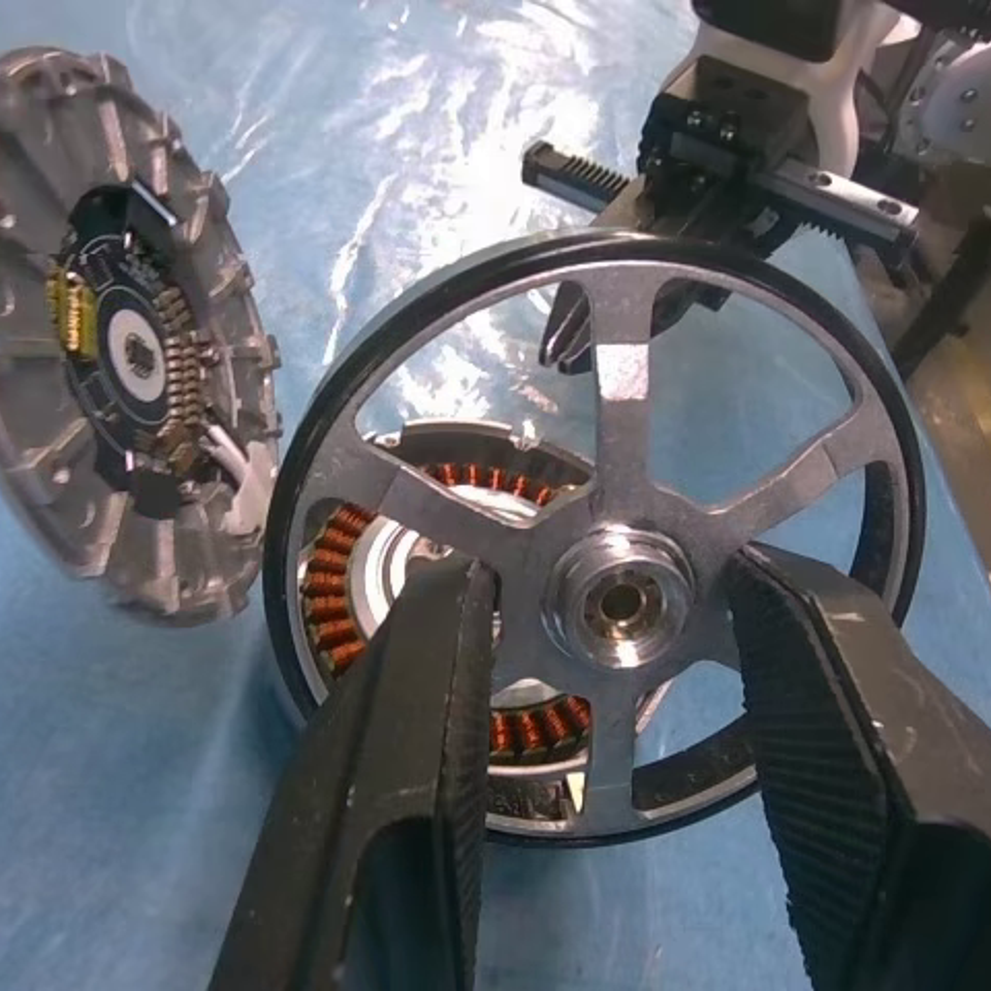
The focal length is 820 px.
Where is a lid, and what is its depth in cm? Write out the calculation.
Location: (93, 279)
Opposite edges: (13, 53), (197, 623)
Span in the image = √((197 − 13)² + (623 − 53)²) = 599 px
Real span ≈ 7.9 cm
Distance = focal length × real span ÷ span in the image = 820 × 7.9 ÷ 599 = 10.8 cm
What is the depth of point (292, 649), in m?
0.110
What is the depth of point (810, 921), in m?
0.072
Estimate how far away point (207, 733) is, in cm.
16.4
